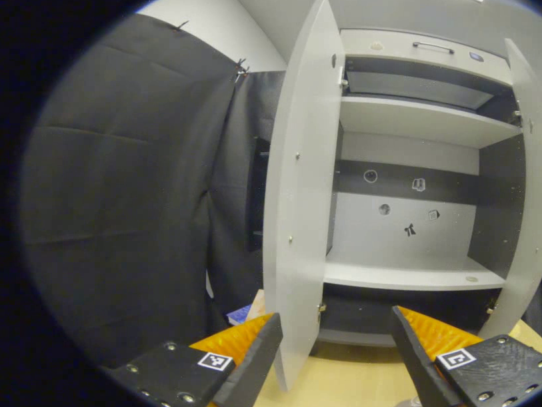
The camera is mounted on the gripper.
Depth reading at pixel 367,215?
Answer:
Pixel 367,215 sits about 668 mm away.
Work out which of pixel 228,261 and the cabinet near 416,123 is closer to the camera.
Answer:
Going with the cabinet near 416,123.
What's the camera's distance to pixel 231,132?
Answer:
Pixel 231,132 sits about 1137 mm away.
whats closer to the camera pixel 214,137 or pixel 256,55
Answer:
Pixel 214,137 is closer.
I need the actual distance from pixel 367,215 to the cabinet near 416,123, not the on-screen one.
Answer:
They're about 383 mm apart.
What's the range from the camera to pixel 219,319?
Answer:
About 1098 mm.
What depth would a depth sensor at the camera report for pixel 233,216?
Answer:
Somewhere near 1078 mm.
What's the 3D distance pixel 228,261 to pixel 256,55?
Answer:
Around 2008 mm, point to point.
